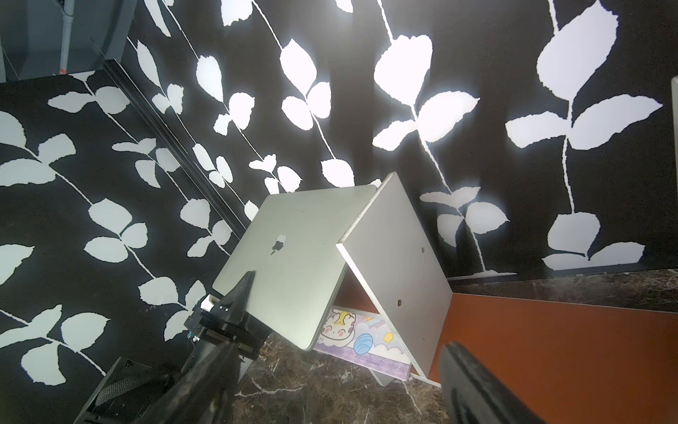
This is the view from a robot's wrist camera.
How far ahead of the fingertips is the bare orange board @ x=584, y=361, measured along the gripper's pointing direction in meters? 0.110
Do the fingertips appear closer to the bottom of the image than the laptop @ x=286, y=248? yes
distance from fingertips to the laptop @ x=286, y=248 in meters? 0.277
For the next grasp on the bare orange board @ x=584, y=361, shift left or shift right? right
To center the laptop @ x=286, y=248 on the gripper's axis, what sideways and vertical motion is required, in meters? left 0.078, down 0.112
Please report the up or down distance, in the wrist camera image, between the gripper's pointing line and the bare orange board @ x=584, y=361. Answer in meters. down 0.163
